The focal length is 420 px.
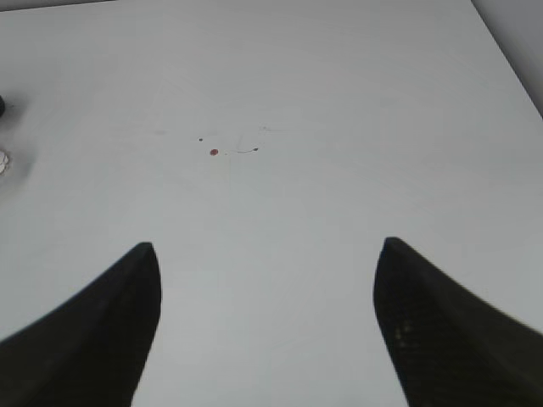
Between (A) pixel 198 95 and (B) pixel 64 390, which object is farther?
(A) pixel 198 95

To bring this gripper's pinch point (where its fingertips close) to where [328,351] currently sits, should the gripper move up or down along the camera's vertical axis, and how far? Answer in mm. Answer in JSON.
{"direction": "down", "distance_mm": 97}

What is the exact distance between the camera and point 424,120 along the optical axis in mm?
447

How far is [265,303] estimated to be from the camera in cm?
33.9

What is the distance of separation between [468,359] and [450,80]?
46.8 centimetres

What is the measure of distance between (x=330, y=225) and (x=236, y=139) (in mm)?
146

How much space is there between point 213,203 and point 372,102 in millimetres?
214

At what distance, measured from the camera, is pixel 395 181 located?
40.2cm

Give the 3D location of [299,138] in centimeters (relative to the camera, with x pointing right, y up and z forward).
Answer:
(2.8, 5.3, 44.4)

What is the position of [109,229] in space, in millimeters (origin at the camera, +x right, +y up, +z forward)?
(-154, -39, 392)

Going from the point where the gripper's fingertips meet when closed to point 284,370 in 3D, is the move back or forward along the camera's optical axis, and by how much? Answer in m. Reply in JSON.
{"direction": "forward", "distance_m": 0.188}

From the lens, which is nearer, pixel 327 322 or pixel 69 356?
pixel 69 356

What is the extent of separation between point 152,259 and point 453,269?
11.81 inches

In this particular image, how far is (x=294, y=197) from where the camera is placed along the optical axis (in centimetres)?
39.9

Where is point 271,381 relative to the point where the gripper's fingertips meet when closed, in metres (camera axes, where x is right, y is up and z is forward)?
(0.000, -0.116, 0.184)

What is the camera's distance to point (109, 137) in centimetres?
46.3

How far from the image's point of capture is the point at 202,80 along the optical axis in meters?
0.512

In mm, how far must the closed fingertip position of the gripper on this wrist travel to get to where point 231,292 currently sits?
237

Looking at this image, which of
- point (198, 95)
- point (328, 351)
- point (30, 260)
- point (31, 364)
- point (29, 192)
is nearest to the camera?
point (31, 364)

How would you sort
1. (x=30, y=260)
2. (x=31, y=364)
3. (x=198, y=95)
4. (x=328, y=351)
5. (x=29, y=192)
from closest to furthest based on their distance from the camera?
(x=31, y=364) → (x=328, y=351) → (x=30, y=260) → (x=29, y=192) → (x=198, y=95)

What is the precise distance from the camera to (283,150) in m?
0.435

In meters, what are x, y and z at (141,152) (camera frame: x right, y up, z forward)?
(-0.142, 0.039, 0.448)

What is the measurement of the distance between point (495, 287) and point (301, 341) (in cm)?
16.1

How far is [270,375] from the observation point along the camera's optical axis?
12.10 inches

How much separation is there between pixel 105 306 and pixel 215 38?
0.533m

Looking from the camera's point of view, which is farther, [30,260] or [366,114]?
[366,114]

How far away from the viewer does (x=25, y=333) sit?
0.245 ft
